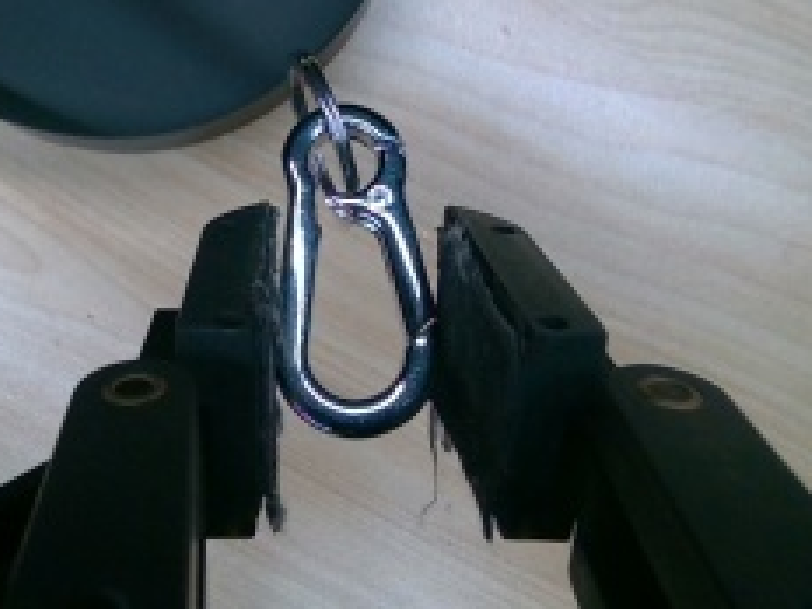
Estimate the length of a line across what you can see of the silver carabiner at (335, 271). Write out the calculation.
Real size ≈ 1.8 cm
Opposite edges: (285, 271), (425, 271)
Size in pixels = 425 - 285 = 140 px
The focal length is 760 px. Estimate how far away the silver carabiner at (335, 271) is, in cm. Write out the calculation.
Distance from the camera = focal length * real size / size in pixels = 760 * 1.8 / 140 = 9.8 cm
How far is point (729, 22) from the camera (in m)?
0.219
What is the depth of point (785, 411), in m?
0.218
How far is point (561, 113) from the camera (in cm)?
21.7
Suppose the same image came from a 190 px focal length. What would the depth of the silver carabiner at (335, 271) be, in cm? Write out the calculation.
Distance from the camera = focal length * real size / size in pixels = 190 * 1.8 / 140 = 2.4 cm
